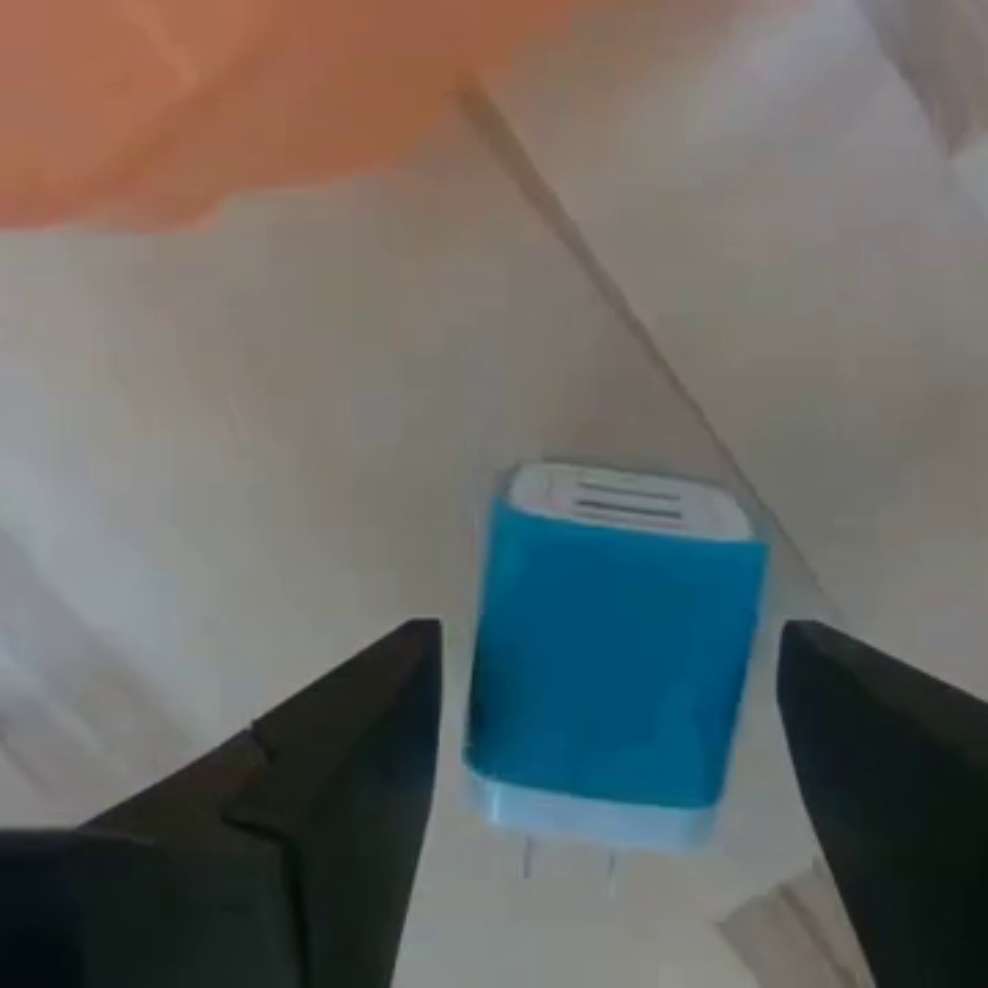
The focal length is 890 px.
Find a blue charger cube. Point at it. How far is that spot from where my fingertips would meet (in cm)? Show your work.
Where the fingertips would meet: at (618, 650), depth: about 10.9 cm
Blue charger cube: at (616, 673), depth: about 9.9 cm
Ahead = object depth - fingertip depth = 9.9 - 10.9 = -1.0 cm
Right of the fingertips: about -0.1 cm
Down from the fingertips: about 0.1 cm
Straight-line distance = sqrt(ahead^2 + right^2 + down^2) = sqrt((-1.0)^2 + (-0.1)^2 + 0.1^2) = 1.0 cm
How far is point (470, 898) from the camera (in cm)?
14.6
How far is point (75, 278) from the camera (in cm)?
12.6
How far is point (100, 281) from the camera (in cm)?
12.5
